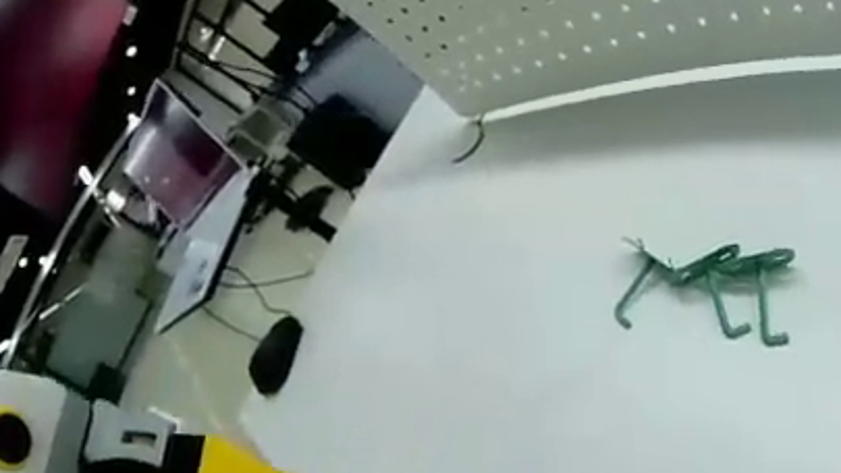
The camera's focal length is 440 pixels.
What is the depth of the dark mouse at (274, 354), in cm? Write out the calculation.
Physical size ≈ 9.6 cm
Edge pixels: (257, 390), (293, 318)
Apparent size = sqrt((293 - 257)^2 + (390 - 318)^2) = 80 px
Distance = focal length * physical size / apparent size = 440 * 9.6 / 80 = 52.8 cm
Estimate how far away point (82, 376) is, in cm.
535.0
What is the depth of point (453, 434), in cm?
27.0
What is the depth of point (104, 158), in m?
4.954
